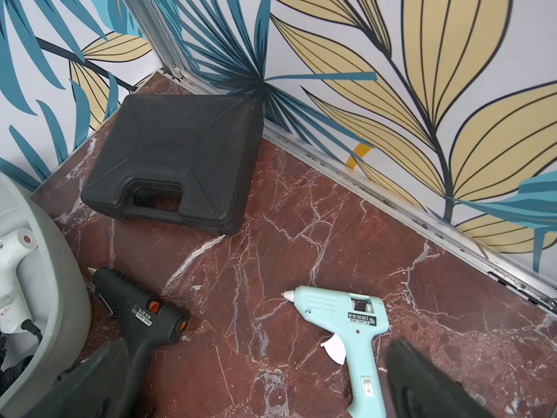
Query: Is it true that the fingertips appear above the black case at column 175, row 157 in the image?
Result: No
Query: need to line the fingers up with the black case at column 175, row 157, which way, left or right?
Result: Left
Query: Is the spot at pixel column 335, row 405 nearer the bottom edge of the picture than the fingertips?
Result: Yes
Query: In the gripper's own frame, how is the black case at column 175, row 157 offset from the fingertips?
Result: Left by 11.2 cm / down by 3.2 cm / forward by 29.7 cm
